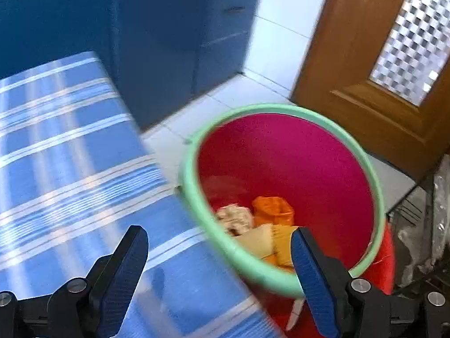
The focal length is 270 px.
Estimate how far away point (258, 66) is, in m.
1.33
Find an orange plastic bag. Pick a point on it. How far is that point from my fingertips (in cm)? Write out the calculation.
Where the fingertips would meet: pixel (221, 231), depth ≈ 13.1 cm
Orange plastic bag: pixel (268, 209), depth ≈ 45.2 cm
Ahead = object depth - fingertip depth = 45.2 - 13.1 = 32.1 cm
Right of the fingertips ≈ 7.9 cm
Down from the fingertips ≈ 4.9 cm
Distance = sqrt(ahead^2 + right^2 + down^2) = sqrt(32.1^2 + 7.9^2 + 4.9^2) = 33.4 cm
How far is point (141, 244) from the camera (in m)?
0.11
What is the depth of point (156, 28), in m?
0.74
